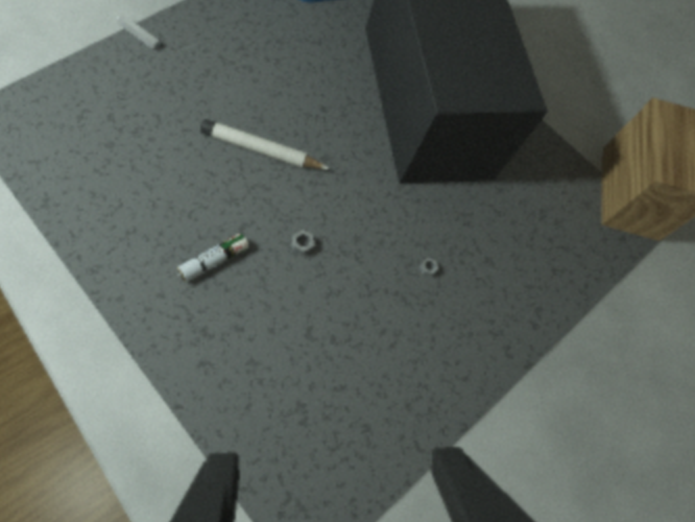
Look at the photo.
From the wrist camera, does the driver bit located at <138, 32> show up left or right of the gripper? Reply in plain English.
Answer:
Compared with the jaws, the driver bit located at <138, 32> is off to the left.
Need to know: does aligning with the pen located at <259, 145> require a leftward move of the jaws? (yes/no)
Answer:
yes
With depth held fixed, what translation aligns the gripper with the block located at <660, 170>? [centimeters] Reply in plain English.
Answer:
To aim the arm at the block located at <660, 170>, jog it 22.0cm right and 4.1cm up.
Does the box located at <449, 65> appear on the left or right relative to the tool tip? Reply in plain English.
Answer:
Aligning the TCP with the box located at <449, 65> requires a shift to the right.
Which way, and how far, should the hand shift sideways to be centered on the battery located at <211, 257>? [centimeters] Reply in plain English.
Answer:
The side-to-side move that centers the gripper on the battery located at <211, 257> is 5.2cm left.
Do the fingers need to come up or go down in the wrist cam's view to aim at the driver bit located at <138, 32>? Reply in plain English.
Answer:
To line up on the driver bit located at <138, 32>, the camera view shows the gripper should go up.
